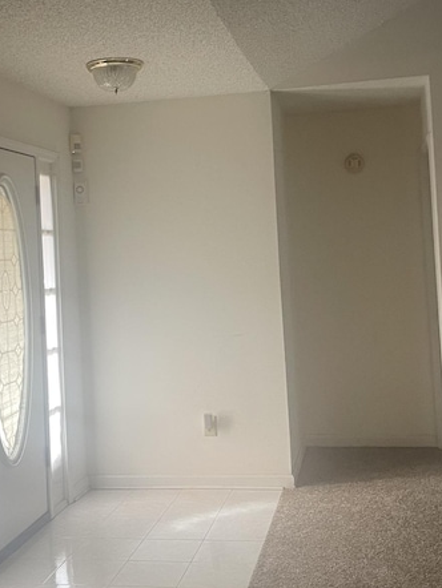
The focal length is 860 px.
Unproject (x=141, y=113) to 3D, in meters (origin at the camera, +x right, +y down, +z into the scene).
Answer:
(-0.50, -1.14, 5.31)

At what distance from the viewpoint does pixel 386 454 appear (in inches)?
231

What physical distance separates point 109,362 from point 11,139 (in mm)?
1652

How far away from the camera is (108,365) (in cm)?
543

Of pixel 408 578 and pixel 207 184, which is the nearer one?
pixel 408 578

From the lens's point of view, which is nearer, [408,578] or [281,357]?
[408,578]

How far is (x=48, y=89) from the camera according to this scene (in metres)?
4.76

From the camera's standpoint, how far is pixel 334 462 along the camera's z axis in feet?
18.8

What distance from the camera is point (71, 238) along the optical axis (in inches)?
209

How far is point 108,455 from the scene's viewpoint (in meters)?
5.47

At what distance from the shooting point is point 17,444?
4.37 metres

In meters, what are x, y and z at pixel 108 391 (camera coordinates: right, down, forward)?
(-0.71, 0.61, 5.44)

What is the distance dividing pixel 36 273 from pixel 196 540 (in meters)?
1.63

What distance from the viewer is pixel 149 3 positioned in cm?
324

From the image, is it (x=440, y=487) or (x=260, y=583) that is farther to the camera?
(x=440, y=487)

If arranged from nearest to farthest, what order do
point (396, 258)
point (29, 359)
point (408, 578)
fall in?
point (408, 578)
point (29, 359)
point (396, 258)

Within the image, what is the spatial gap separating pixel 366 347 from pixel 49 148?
2576 millimetres

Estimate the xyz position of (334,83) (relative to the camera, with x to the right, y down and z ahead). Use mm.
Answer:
(664, -1231, 4937)

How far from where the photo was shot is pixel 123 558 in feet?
13.7

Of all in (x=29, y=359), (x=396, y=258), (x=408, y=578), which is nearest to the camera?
(x=408, y=578)

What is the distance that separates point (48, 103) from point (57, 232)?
2.54ft

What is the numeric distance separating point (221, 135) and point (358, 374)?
199 cm

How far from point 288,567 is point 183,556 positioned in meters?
0.53
